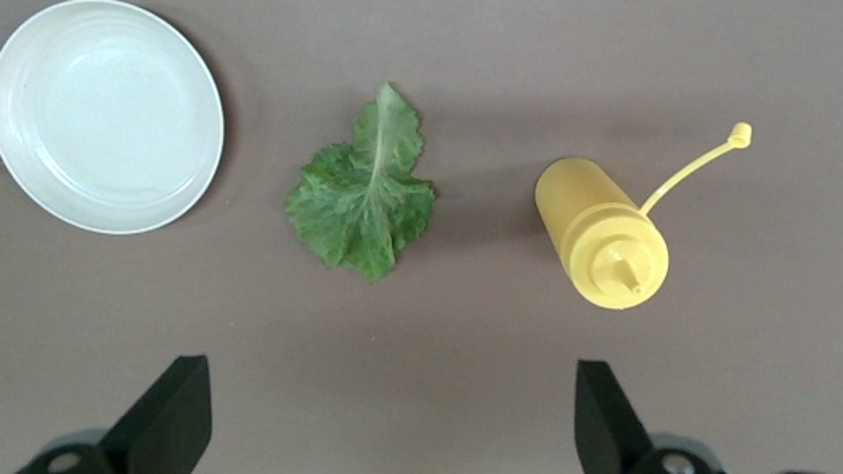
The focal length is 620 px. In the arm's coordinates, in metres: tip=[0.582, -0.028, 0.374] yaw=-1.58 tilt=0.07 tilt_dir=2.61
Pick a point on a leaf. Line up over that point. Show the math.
Leaf: pixel (357, 209)
Going straight down, the gripper lands at: (439, 140)
Error right in the picture ≈ -0.070 m
Error up in the picture ≈ -0.057 m
Picture right, in the arm's axes = (cos(yaw), sin(yaw)) = (cos(-1.58), sin(-1.58)) = (-0.009, -1.000)
Picture up, in the arm's axes = (-sin(yaw), cos(yaw)) = (1.000, -0.009)
Move = error right · picture right + error up · picture up = -0.070 · (-0.009, -1.000) + (-0.057) · (1.000, -0.009) = (-0.056, 0.071) m
Goal = tip + move = (0.582, -0.028) + (-0.056, 0.071) = (0.526, 0.043) m
Length of the move = √((-0.056)² + 0.071²) = 0.090 m
Lined up before the move (within 0.02 m)? 0.090 ≥ 0.02, so no
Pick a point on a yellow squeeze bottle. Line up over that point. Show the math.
Yellow squeeze bottle: pixel (614, 251)
Going straight down, the gripper lands at: (439, 140)
Error right in the picture ≈ 0.110 m
Error up in the picture ≈ -0.040 m
Picture right, in the arm's axes = (cos(yaw), sin(yaw)) = (cos(-1.58), sin(-1.58)) = (-0.009, -1.000)
Picture up, in the arm's axes = (-sin(yaw), cos(yaw)) = (1.000, -0.009)
Move = error right · picture right + error up · picture up = 0.110 · (-0.009, -1.000) + (-0.040) · (1.000, -0.009) = (-0.041, -0.110) m
Goal = tip + move = (0.582, -0.028) + (-0.041, -0.110) = (0.541, -0.138) m
Length of the move = √((-0.041)² + (-0.110)²) = 0.117 m
Lined up before the move (within 0.02 m)? 0.117 ≥ 0.02, so no
